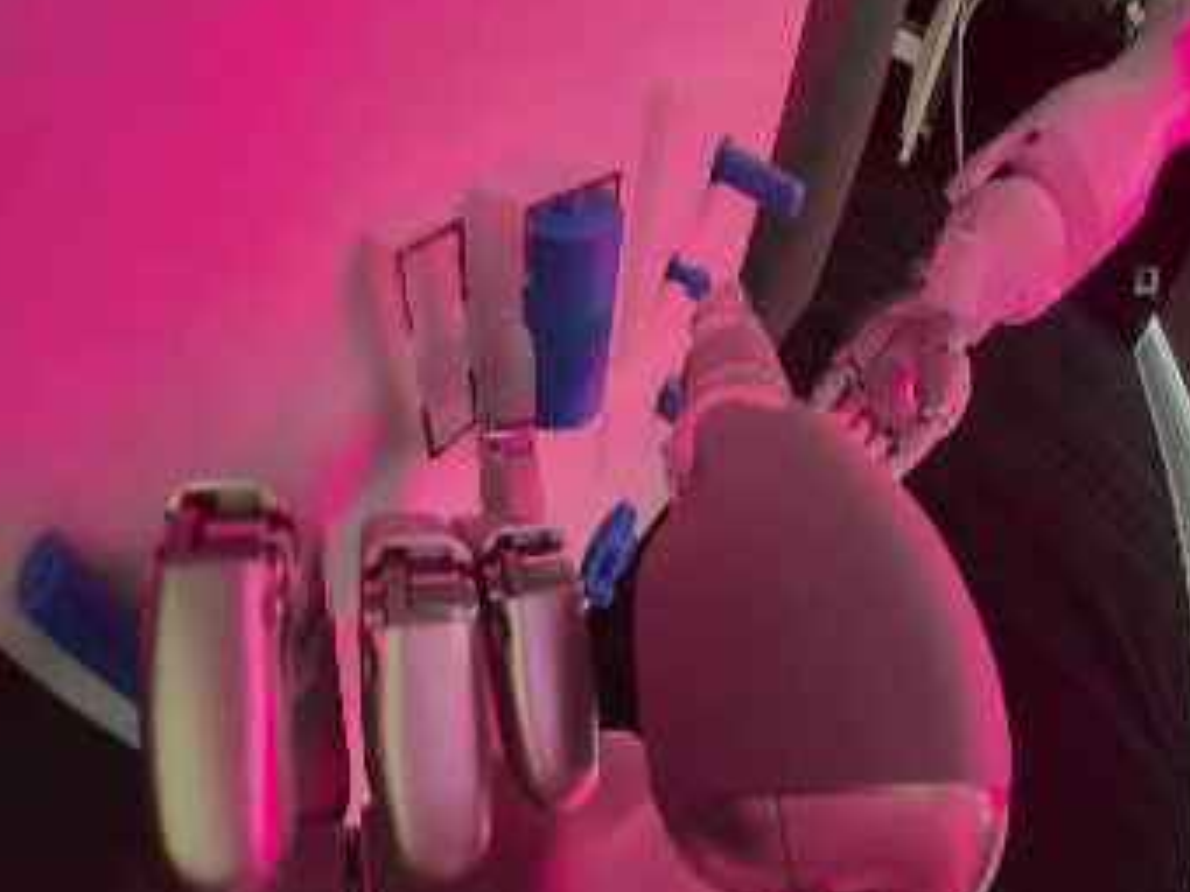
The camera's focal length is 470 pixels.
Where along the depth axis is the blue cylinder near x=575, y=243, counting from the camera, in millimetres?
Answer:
About 115 mm
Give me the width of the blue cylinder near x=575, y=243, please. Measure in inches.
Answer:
About 1.0 in
